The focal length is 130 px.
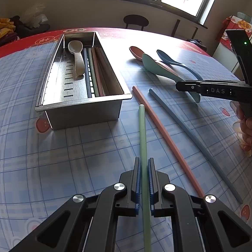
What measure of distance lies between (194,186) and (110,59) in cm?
19.8

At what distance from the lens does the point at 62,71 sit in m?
0.210

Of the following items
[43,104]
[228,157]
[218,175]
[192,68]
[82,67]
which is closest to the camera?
[43,104]

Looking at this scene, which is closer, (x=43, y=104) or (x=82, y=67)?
(x=43, y=104)

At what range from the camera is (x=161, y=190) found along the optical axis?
0.077 meters

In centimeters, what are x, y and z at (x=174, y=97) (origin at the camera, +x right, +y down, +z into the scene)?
(8.2, -5.1, 21.5)

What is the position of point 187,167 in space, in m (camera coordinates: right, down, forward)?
(0.067, 0.046, 0.130)

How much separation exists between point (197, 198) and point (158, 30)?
161.3 centimetres

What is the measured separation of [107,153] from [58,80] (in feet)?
0.499

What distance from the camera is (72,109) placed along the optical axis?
0.401 feet

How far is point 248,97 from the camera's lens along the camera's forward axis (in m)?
0.106

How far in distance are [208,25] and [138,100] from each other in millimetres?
1996

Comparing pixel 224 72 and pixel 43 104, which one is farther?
pixel 224 72

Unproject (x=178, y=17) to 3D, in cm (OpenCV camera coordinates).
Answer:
(55.7, -127.3, 107.1)

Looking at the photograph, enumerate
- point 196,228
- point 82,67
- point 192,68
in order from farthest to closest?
point 192,68
point 82,67
point 196,228

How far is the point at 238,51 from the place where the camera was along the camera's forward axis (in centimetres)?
10.1

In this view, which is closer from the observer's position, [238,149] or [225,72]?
[238,149]

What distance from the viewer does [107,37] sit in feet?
1.252

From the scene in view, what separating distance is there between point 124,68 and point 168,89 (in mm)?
98

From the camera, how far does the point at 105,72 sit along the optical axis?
7.81 inches

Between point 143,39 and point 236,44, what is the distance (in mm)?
413

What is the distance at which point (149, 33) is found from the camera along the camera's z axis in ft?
1.771

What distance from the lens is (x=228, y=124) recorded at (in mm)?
202
